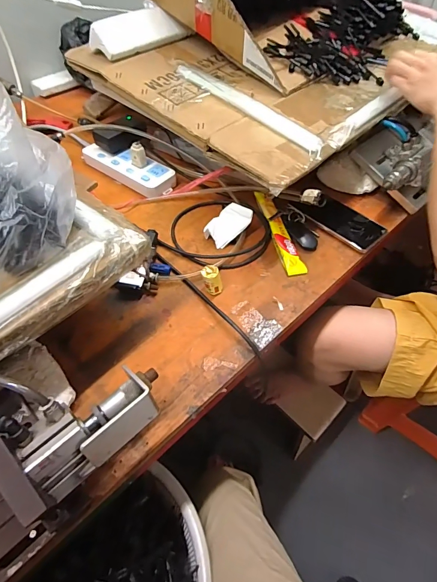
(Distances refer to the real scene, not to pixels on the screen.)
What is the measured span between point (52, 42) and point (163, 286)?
827mm

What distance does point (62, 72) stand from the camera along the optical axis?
37.48 inches

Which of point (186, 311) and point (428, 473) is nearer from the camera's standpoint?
point (186, 311)

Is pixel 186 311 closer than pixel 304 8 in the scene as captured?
Yes

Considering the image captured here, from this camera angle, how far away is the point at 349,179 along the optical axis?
658mm

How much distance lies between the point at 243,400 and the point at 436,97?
34.58 inches

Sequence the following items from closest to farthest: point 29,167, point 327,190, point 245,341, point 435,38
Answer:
point 29,167 → point 245,341 → point 327,190 → point 435,38

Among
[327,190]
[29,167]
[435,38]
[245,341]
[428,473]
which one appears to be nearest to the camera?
[29,167]

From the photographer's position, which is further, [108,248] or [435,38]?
[435,38]

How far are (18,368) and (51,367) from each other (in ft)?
0.11

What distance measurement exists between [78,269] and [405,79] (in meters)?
0.56

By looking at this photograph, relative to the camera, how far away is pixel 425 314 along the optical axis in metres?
0.60

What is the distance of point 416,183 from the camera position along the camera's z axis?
23.90 inches

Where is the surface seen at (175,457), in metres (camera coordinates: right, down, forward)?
(-0.123, 0.477, 1.023)

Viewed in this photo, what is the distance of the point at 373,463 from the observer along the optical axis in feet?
3.42

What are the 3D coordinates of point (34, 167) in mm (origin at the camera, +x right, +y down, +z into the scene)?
(-192, -129, 359)

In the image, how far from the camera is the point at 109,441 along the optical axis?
335 millimetres

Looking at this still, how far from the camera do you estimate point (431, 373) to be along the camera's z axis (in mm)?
593

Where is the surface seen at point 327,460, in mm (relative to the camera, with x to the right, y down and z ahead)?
(322, 501, 1064)

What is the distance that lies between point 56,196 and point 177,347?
0.24 metres

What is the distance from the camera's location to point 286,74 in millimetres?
629

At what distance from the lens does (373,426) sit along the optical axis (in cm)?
107.7

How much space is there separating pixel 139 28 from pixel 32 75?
401 mm
